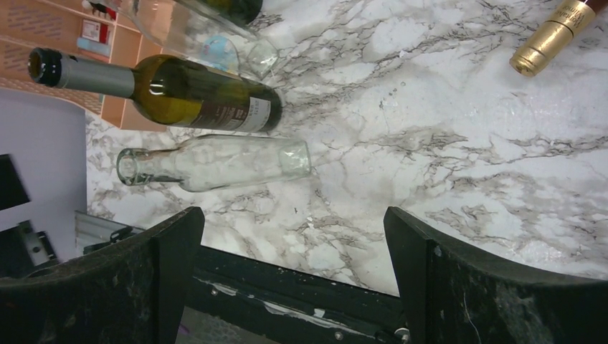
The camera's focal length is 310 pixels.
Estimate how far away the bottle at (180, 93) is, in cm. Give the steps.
Real span ≈ 28.2 cm
Opposite edges: (31, 51), (277, 121)
Span in the image = √((277 - 31)² + (121 - 51)²) = 256 px
Depth = focal length × real span / span in the image = 310 × 28.2 / 256 = 34.1 cm
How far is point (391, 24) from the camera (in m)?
0.39
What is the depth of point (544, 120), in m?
0.32
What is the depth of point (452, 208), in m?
0.37
